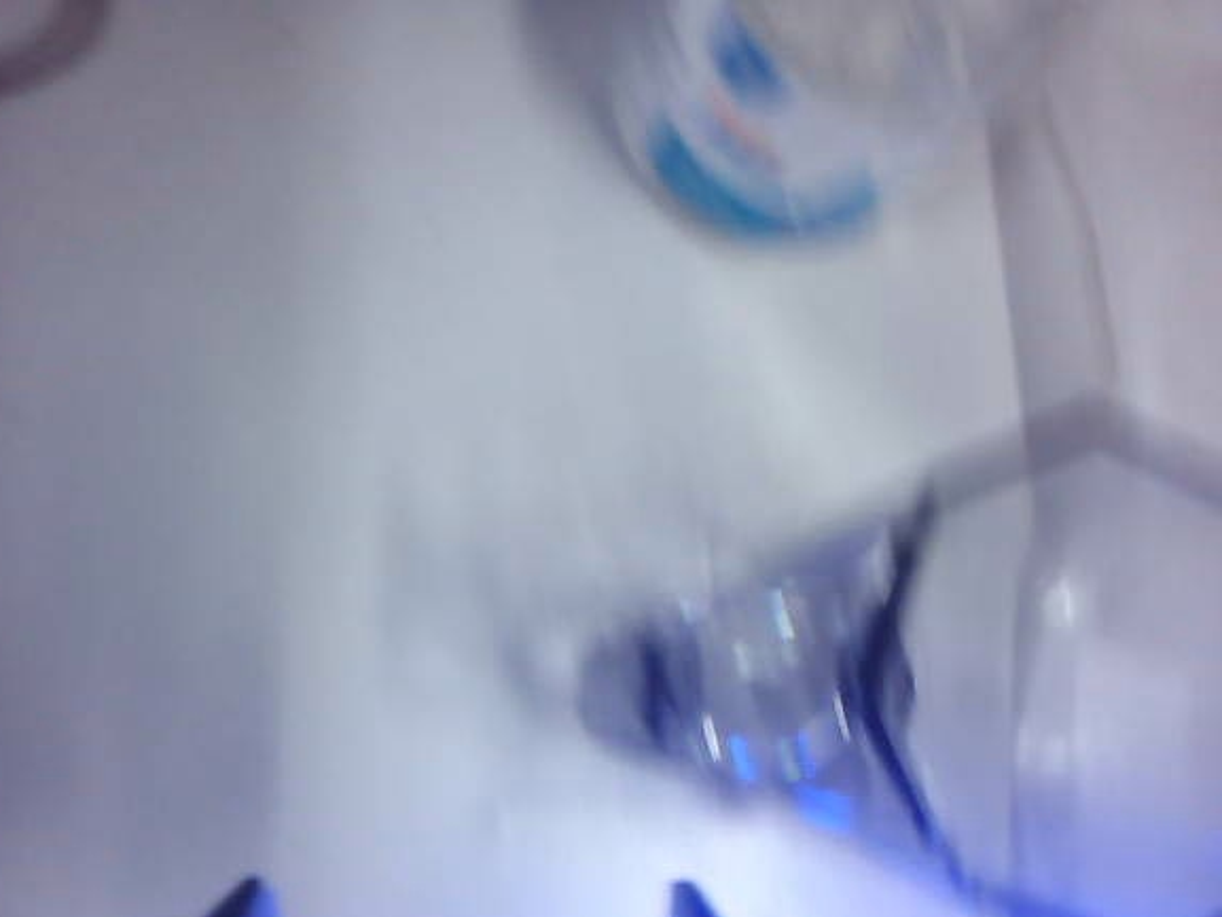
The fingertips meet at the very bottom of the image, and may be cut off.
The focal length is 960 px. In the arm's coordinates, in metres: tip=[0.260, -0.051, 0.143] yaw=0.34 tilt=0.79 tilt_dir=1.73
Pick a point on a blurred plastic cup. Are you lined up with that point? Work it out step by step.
Blurred plastic cup: pixel (1053, 697)
Where the gripper would land if lowered vertically: (412, 827)
Offset right in the image ~ 0.163 m
Offset up in the image ~ 0.035 m
Image right, in the arm's axes = (cos(yaw), sin(yaw)) = (cos(0.34), sin(0.34)) = (0.943, 0.333)
Image up, in the arm's axes = (-sin(yaw), cos(yaw)) = (-0.333, 0.943)
Move = offset right * image right + offset up * image up = 0.163 * (0.943, 0.333) + 0.035 * (-0.333, 0.943) = (0.142, 0.087) m
New position = tip + move = (0.260, -0.051) + (0.142, 0.087) = (0.402, 0.036) m
Distance to move = sqrt(0.142**2 + 0.087**2) = 0.167 m
Lined up (within 0.02 m)? 0.167 >= 0.02, so no
